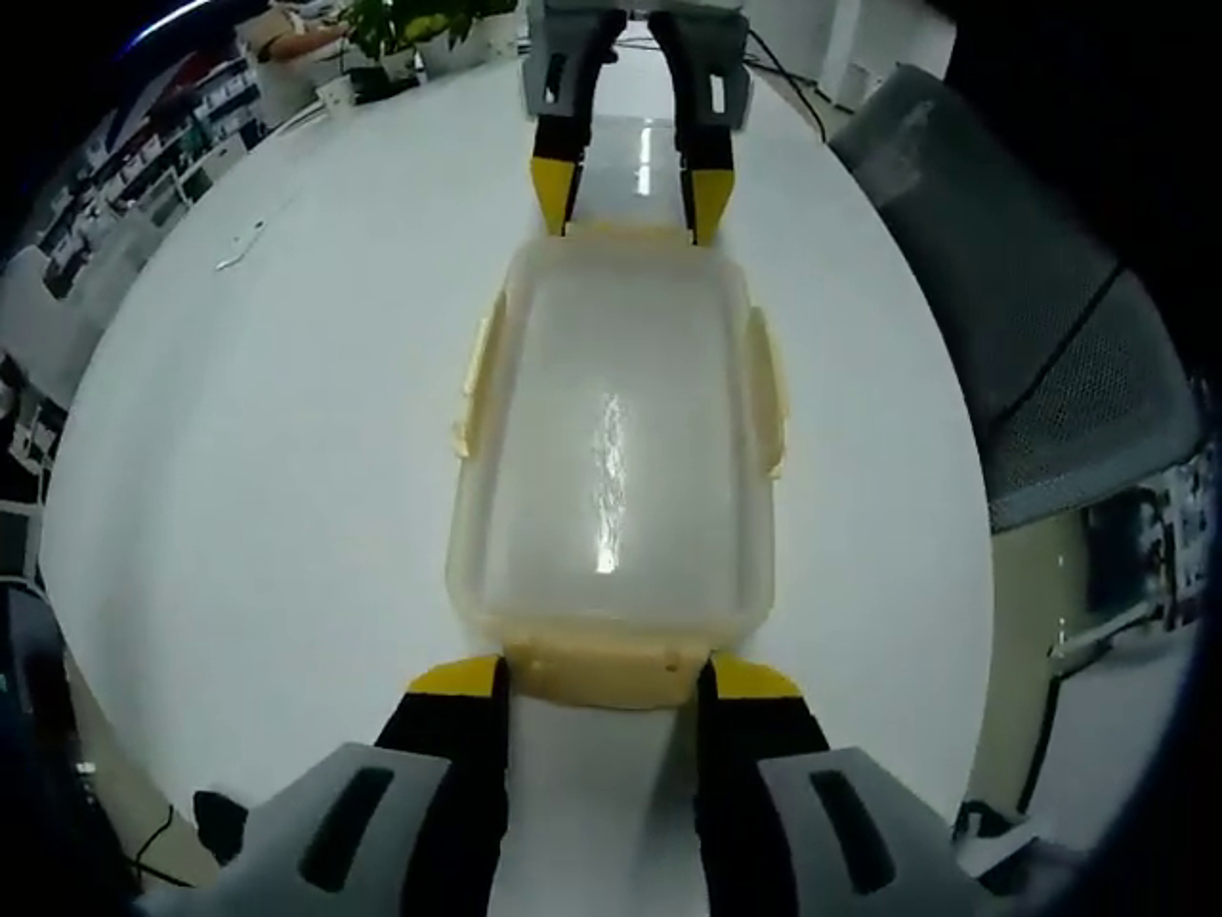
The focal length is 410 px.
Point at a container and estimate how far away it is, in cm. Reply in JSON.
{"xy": [621, 430], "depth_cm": 15.0}
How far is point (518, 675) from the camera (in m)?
0.109
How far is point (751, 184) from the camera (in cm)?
22.7
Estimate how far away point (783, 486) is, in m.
0.147
